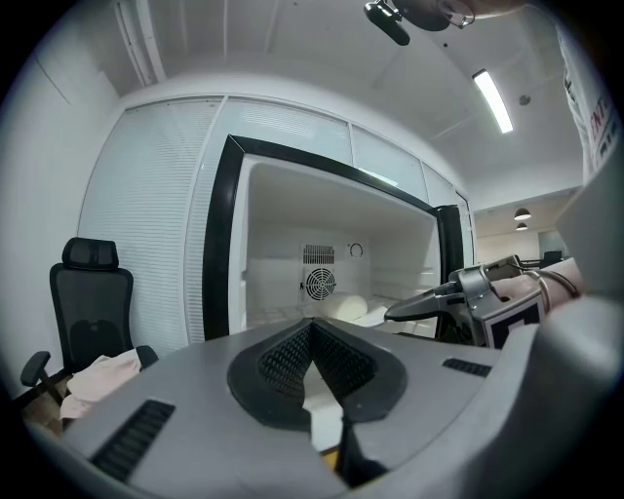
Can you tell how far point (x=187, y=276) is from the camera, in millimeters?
Estimated at 622mm.
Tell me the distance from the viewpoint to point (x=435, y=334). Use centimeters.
Depth: 23.5cm.
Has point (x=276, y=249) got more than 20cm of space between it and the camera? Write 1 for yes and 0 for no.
1
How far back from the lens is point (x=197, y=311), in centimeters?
Its depth is about 62.3cm.
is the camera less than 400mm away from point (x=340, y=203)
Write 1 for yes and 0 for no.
1
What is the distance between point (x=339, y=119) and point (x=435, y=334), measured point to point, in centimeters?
Looks like 157.8cm.
